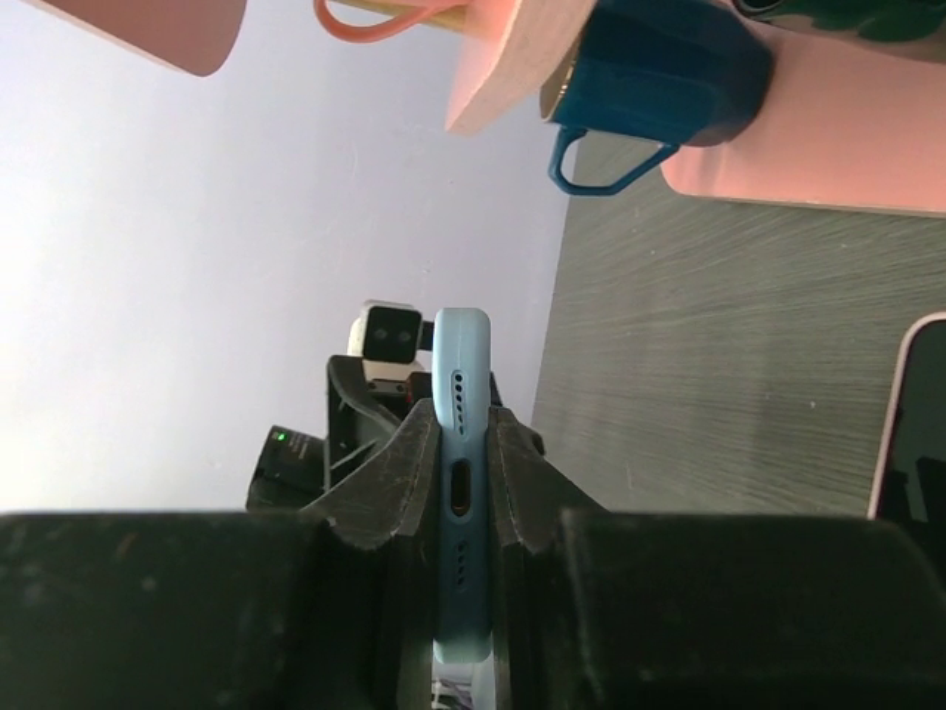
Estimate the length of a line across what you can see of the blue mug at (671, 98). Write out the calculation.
Actual size ≈ 12.1 cm
Endpoints: (540, 98), (763, 98)
Size in the image = 763 - 540 = 223 px
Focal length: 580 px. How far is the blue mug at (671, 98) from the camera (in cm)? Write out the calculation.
Depth = focal length × actual size / size in the image = 580 × 12.1 / 223 = 31.5 cm
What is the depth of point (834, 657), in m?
0.029
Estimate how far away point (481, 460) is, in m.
0.116
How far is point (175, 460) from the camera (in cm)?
76.1
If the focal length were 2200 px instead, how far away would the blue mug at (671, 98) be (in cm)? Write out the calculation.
Depth = focal length × actual size / size in the image = 2200 × 12.1 / 223 = 119.4 cm
